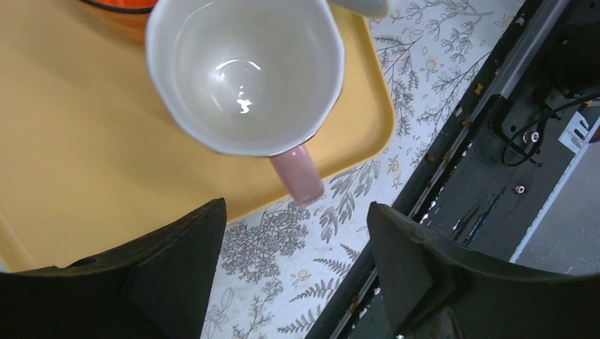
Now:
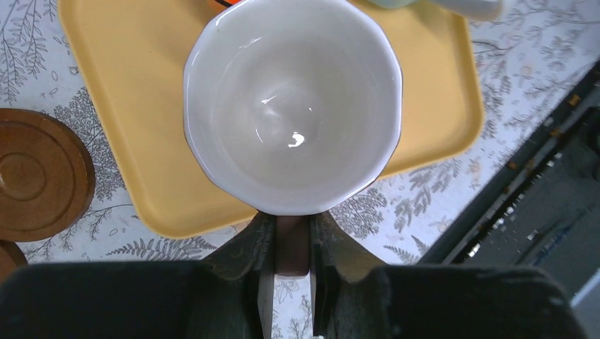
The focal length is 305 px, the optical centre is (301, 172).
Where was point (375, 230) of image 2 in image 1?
[301, 245]
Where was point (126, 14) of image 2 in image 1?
out of view
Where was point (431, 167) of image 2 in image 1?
[352, 171]
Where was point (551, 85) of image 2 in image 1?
[456, 77]
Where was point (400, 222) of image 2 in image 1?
[327, 232]
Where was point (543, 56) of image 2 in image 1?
[445, 48]
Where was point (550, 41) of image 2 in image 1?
[449, 33]
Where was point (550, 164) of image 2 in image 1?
[464, 153]
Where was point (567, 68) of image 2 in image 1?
[468, 59]
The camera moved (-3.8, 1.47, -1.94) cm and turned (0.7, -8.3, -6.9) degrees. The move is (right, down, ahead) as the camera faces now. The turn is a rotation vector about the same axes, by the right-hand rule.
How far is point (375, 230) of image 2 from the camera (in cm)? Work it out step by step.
Match in image 1: (301, 245)
Lens distortion: small
With the camera's turn undone = (301, 245) rotated by (-0.7, 8.3, 6.9) degrees = (336, 252)
Parallax in x = 336 - 375 = -39 px
Pixels from centre = 336 - 301 = 35 px
Depth = (focal length × move right - pixels from centre × move ahead) / parallax = (305 × (-3.8) - 35 × (-1.94)) / (-39) = (-1159 - (-67.9)) / (-39) = -1091.1 / (-39) = 28.0 cm
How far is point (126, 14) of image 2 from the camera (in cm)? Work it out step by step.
Match in image 1: out of view, so can't triangulate
Depth by eye ≈ 23.7 cm
